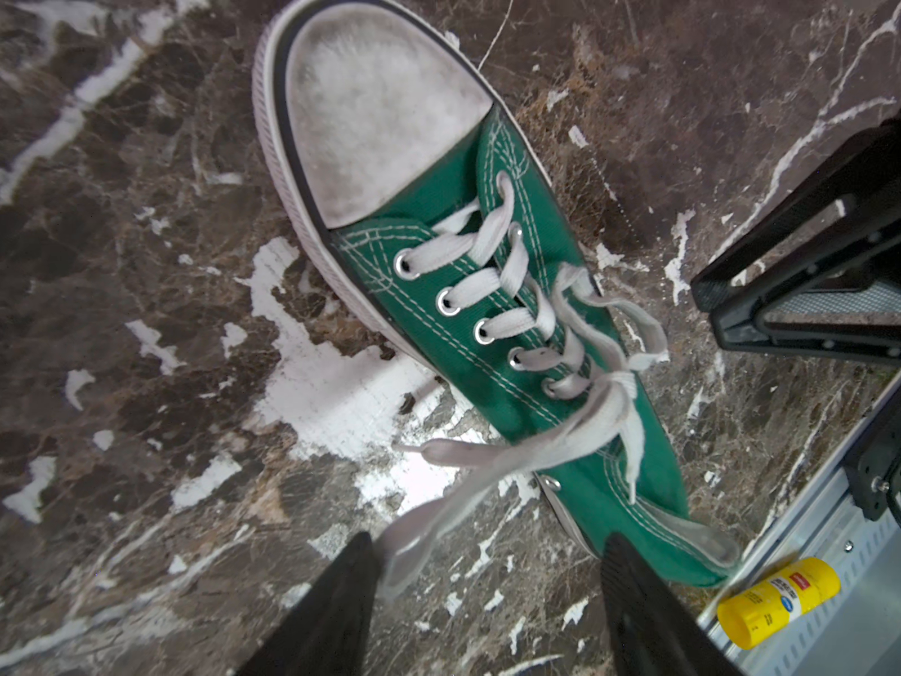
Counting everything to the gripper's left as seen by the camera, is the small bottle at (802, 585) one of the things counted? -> no
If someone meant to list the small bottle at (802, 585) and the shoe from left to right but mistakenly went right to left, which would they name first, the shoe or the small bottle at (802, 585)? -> the small bottle
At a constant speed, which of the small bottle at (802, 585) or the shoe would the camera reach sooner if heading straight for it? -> the shoe
